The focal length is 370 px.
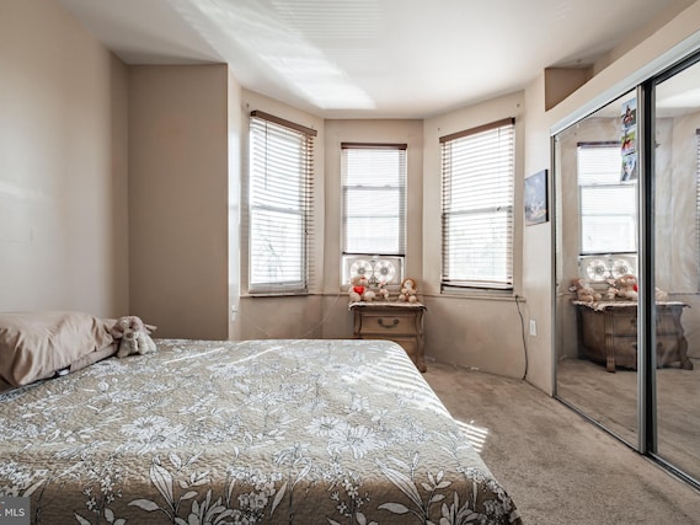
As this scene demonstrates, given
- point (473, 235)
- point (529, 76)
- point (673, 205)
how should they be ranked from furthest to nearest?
point (473, 235) → point (529, 76) → point (673, 205)

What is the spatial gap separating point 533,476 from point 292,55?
3108 mm

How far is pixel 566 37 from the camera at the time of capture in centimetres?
263

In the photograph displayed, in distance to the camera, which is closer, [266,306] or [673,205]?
[673,205]

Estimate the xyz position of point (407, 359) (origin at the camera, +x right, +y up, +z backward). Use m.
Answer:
(0.30, -0.51, -1.98)

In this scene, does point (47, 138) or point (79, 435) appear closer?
point (79, 435)

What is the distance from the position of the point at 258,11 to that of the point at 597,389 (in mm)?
3262

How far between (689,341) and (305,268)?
9.67 feet

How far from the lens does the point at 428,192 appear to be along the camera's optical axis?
4061 millimetres

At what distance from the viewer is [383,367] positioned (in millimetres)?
1766

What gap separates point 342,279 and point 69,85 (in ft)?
9.06

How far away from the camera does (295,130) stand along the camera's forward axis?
377cm

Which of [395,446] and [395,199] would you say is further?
[395,199]

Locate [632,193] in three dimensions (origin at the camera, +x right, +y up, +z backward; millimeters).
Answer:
(1636, 400, -2217)

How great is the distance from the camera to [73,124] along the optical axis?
2.34 m

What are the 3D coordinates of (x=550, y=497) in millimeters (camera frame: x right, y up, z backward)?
(916, -1076, -1740)

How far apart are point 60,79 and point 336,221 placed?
252 cm

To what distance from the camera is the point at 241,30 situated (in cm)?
249

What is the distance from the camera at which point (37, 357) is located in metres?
1.40

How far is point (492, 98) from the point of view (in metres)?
3.65

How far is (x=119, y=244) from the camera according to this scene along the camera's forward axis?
9.28 feet

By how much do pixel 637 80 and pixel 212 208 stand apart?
2905 mm

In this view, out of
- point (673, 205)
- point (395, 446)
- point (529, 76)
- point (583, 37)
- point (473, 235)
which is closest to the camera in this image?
point (395, 446)
